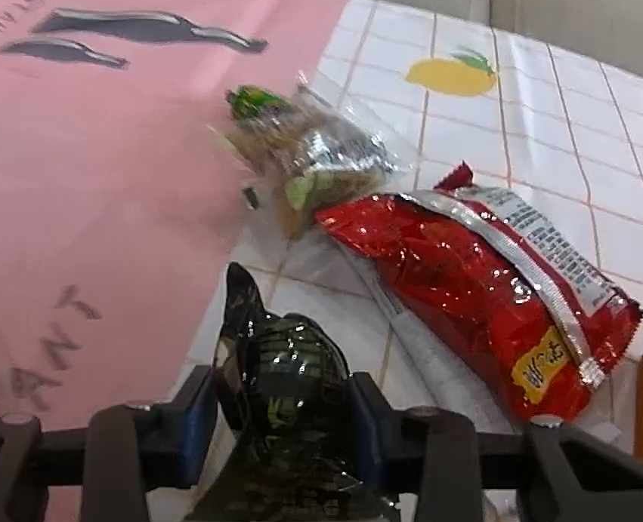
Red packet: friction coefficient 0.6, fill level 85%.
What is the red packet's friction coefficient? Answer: 0.6
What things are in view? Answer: A red packet, a clear packet, a dark packet, a patterned tablecloth, a pink sheet and gripper jaws
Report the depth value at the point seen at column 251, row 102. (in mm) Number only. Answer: 275
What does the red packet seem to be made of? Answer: It seems to be made of shiny plastic or foil film.
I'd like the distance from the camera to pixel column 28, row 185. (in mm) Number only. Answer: 244
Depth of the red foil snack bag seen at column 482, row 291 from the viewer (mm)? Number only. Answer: 191
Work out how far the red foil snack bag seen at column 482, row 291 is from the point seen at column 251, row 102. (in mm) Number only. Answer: 153
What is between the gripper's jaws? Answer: A dark, shiny packet
